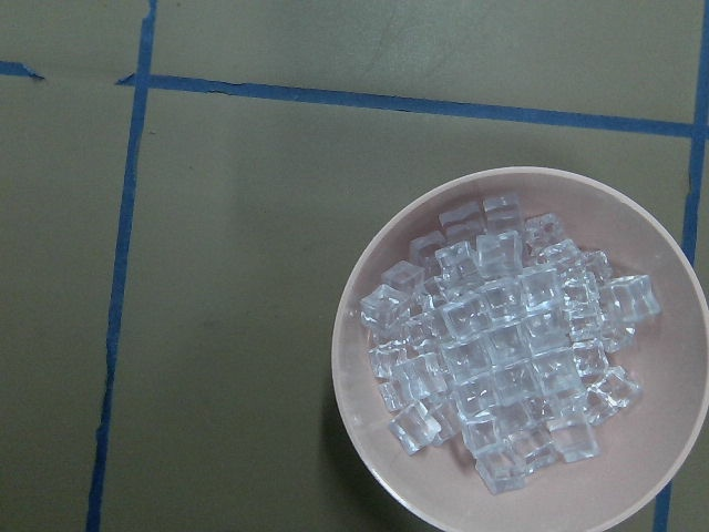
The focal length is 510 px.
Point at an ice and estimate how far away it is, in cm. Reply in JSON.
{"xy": [414, 427], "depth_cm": 32.2}
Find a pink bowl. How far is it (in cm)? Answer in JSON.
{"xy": [646, 442], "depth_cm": 29.3}
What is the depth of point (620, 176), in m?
0.365
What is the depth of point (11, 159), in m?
0.376
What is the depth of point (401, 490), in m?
0.276
